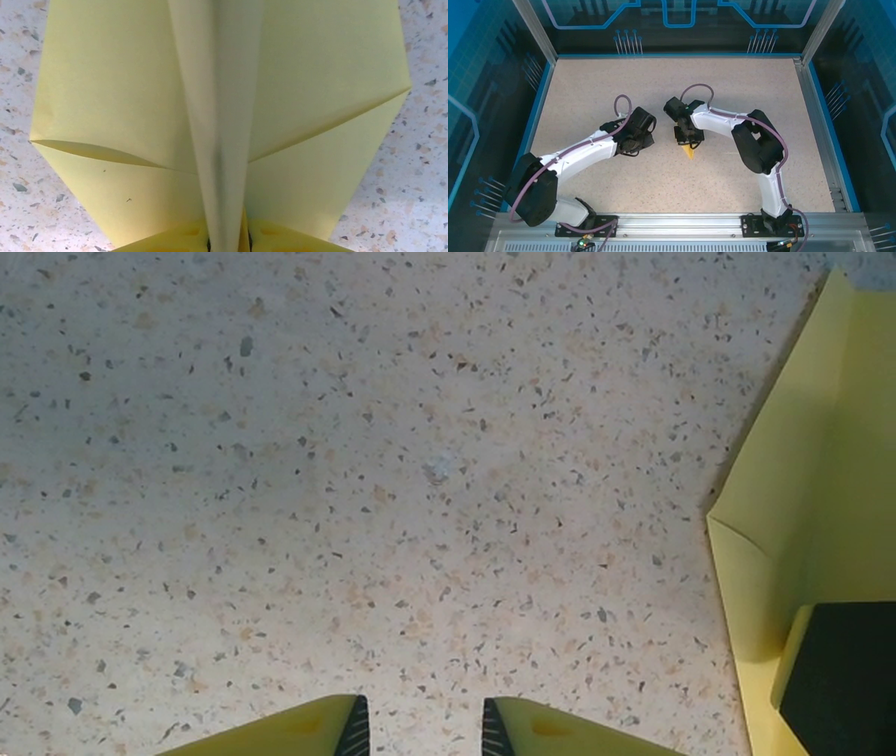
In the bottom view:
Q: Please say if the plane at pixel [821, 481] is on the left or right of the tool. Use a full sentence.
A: The plane at pixel [821, 481] lies to the gripper's right.
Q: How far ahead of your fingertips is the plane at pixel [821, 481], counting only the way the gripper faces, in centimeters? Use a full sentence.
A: The forward offset of the plane at pixel [821, 481] from the gripper's fingertips along the gripper's pointing direction is 12.7 cm.
